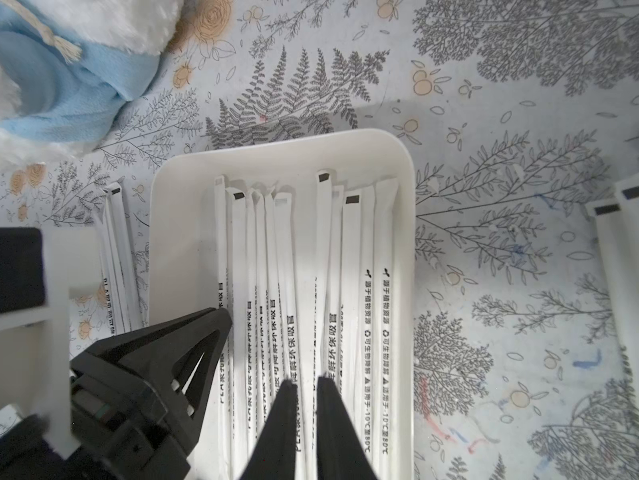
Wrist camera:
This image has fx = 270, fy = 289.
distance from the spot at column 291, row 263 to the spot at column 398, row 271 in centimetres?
They're about 7.6 centimeters apart.
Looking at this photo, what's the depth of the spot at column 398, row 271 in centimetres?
It's about 18.0 centimeters away.
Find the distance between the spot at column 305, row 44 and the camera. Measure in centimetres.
Somewhere near 20.6 centimeters.
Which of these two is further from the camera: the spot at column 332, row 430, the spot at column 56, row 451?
The spot at column 56, row 451, it's more distant.
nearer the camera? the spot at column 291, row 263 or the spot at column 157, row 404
That would be the spot at column 157, row 404.
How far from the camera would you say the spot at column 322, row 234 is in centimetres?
Roughly 19.3 centimeters from the viewpoint.
